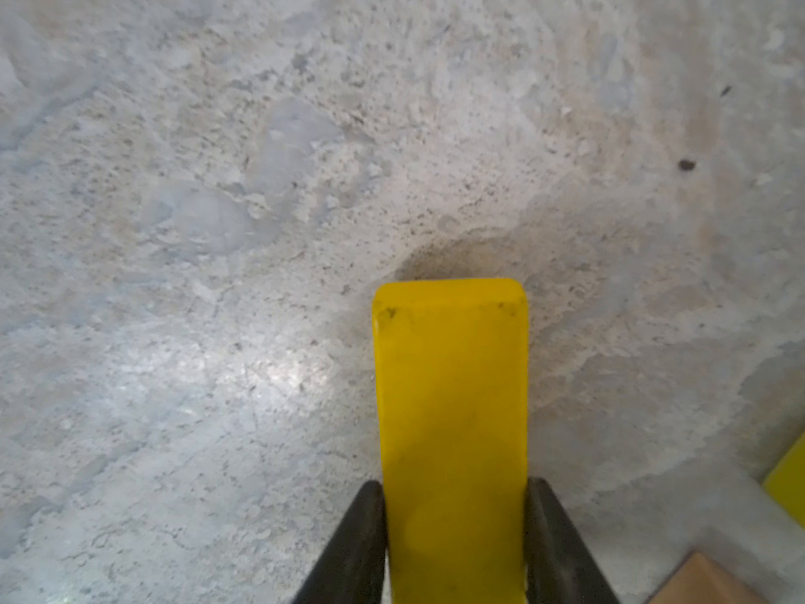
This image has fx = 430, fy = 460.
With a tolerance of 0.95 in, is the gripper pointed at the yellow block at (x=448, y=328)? Nope
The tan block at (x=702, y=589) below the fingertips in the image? Yep
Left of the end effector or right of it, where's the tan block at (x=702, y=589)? Right
